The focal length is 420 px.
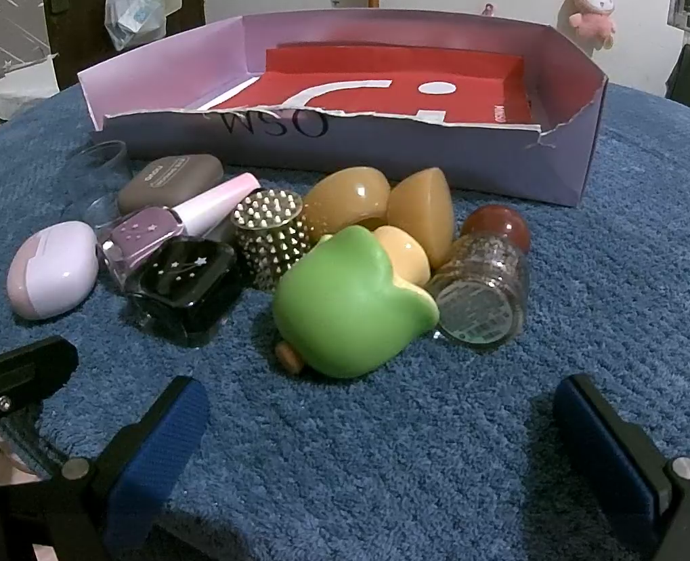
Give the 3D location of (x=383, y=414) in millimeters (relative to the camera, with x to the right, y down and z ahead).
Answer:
(10, 38, 113)

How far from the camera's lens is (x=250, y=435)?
0.110 meters

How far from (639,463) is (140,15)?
1270 millimetres

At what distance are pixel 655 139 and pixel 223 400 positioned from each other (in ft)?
1.176

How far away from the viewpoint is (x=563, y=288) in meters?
0.143

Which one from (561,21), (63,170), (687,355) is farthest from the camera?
(561,21)

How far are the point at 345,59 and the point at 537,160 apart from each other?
0.871ft

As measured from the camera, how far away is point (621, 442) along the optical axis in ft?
0.226

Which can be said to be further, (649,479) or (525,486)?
(525,486)

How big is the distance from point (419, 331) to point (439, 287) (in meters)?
0.016

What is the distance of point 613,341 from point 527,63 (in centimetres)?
30.1

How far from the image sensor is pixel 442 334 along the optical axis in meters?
0.132

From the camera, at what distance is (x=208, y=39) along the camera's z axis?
0.339 meters

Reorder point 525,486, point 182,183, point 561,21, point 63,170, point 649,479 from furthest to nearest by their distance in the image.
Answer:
point 561,21 → point 63,170 → point 182,183 → point 525,486 → point 649,479

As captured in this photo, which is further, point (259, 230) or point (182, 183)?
point (182, 183)

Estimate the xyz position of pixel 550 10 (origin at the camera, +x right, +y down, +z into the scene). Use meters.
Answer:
(0.688, -0.928, 1.075)

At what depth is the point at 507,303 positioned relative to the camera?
0.117 metres

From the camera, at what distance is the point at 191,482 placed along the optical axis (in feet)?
0.325

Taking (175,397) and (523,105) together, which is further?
(523,105)

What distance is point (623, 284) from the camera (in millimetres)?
142

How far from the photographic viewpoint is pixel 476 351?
12.7 cm

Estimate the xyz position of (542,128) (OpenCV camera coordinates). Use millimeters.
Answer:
(138, -107, 255)

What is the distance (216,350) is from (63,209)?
174mm
